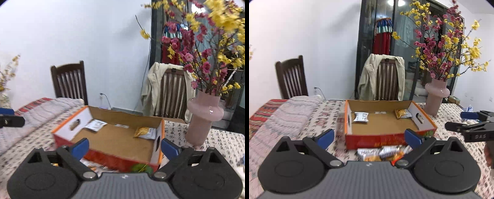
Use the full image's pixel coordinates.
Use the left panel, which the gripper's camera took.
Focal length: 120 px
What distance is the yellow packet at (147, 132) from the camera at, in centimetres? Approx. 41.1 cm
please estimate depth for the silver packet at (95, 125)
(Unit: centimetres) Approx. 46.0 cm
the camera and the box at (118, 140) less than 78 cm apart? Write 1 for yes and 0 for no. 1
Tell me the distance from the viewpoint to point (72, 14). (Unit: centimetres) Approx. 88.1 cm
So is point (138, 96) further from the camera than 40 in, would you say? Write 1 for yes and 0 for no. 1
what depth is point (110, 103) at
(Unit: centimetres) Approx. 201.9 cm
